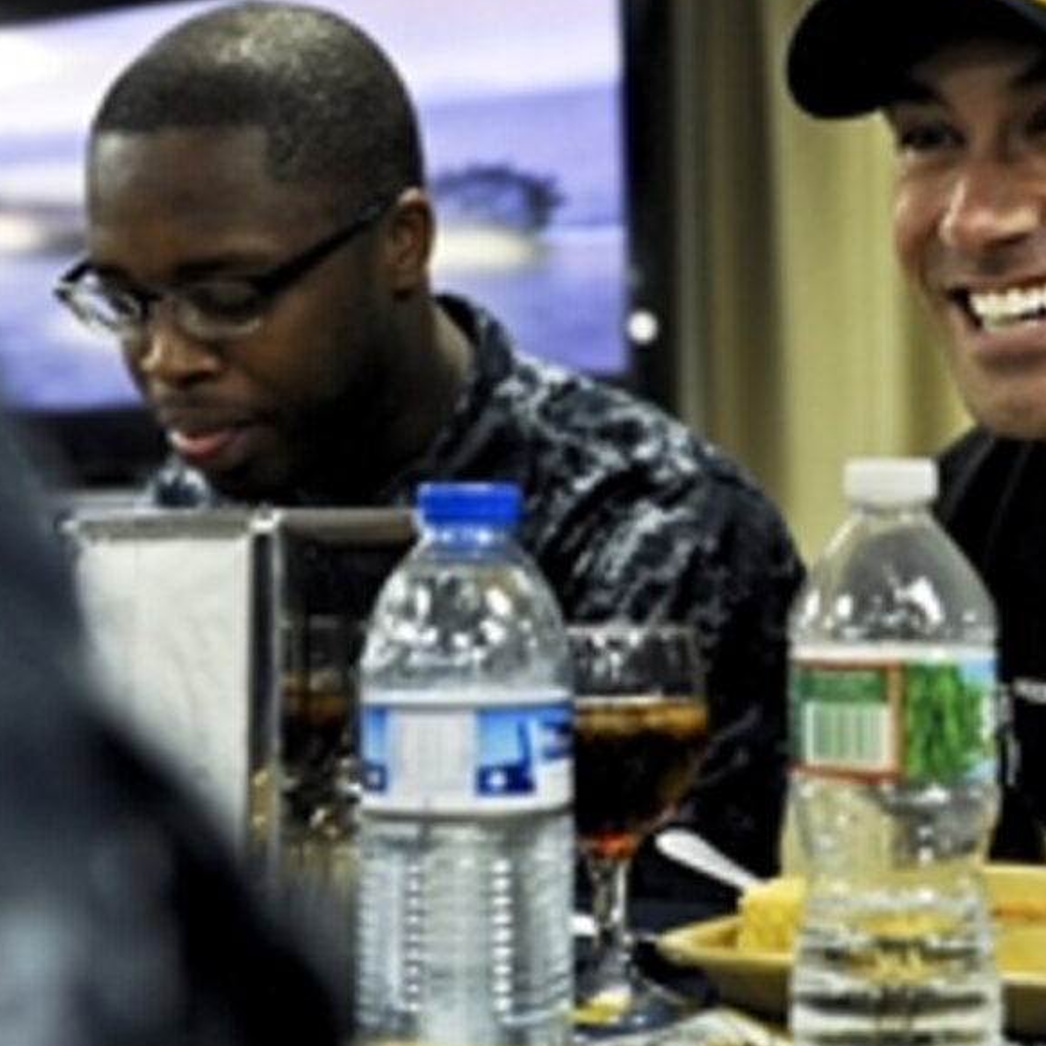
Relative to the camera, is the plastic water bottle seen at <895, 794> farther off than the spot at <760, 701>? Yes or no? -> no
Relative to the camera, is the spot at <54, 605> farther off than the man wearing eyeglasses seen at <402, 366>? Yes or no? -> no
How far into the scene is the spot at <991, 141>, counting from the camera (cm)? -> 151.0 centimetres
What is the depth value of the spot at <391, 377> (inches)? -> 71.6 inches
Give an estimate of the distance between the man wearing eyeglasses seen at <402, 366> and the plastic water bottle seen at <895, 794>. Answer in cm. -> 74.4 centimetres
